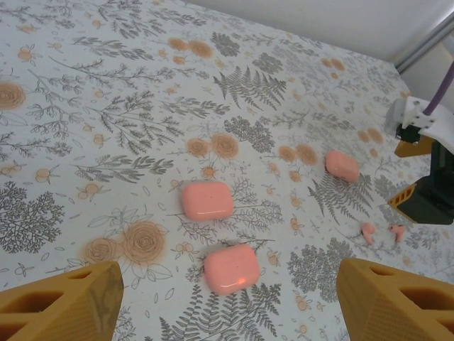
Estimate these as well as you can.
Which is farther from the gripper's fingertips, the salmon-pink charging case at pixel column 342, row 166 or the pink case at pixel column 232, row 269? the salmon-pink charging case
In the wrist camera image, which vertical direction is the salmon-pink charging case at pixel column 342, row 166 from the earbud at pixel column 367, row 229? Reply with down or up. up
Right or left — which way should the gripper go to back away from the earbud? left
